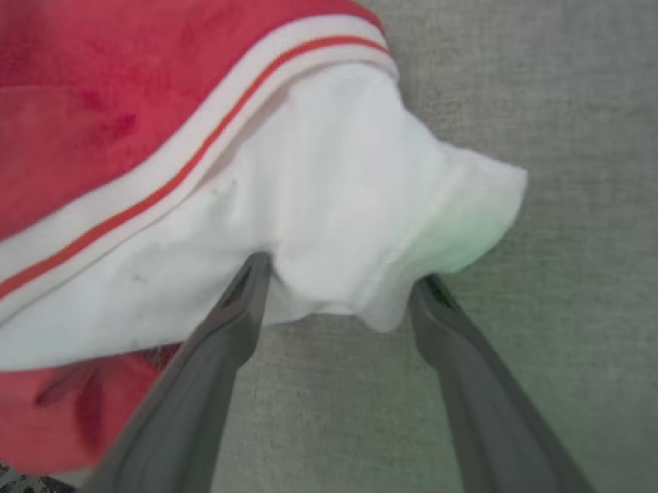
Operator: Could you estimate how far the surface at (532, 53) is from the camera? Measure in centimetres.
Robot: 10.2 cm
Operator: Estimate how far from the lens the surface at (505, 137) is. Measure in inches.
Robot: 4.0 in
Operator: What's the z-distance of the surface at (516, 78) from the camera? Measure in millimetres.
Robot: 103 mm
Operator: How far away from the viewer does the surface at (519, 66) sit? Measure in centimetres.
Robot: 10.2 cm
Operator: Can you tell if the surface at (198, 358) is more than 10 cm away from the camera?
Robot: no
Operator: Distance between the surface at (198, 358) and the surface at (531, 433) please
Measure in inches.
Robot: 2.6 in
